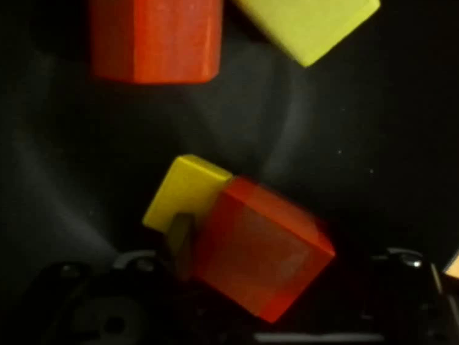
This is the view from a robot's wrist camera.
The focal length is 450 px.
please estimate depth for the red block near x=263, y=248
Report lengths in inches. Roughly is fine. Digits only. 6
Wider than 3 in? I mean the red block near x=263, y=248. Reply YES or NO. NO
